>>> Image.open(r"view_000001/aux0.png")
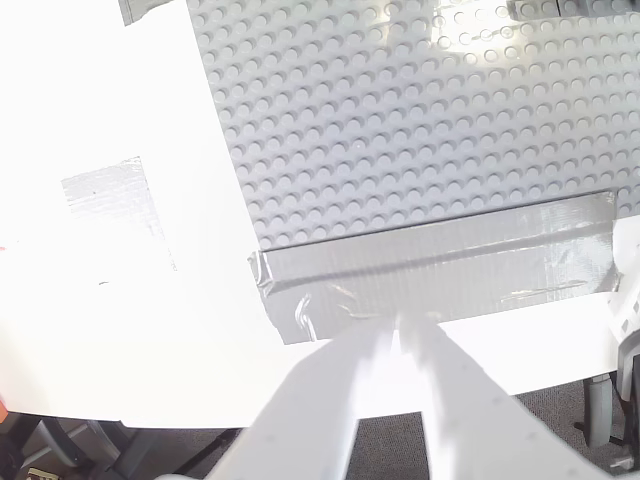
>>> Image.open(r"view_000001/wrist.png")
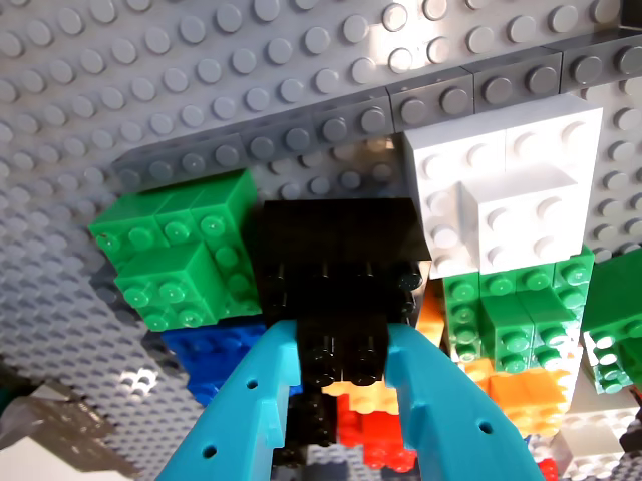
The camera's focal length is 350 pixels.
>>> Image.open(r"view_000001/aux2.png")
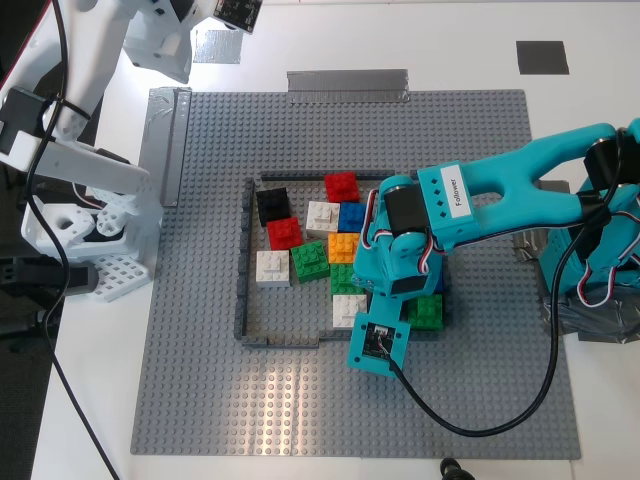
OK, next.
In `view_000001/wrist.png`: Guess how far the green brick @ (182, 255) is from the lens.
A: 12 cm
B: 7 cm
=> B
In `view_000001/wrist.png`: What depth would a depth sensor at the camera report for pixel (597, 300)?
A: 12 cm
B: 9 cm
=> B
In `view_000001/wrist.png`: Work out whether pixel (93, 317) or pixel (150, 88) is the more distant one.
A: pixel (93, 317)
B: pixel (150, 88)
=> A
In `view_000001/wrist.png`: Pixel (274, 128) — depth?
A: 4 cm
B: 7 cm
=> B
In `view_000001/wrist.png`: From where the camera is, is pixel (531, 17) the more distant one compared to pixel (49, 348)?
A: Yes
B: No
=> B
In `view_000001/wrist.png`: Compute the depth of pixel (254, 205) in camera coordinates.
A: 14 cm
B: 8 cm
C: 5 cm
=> B
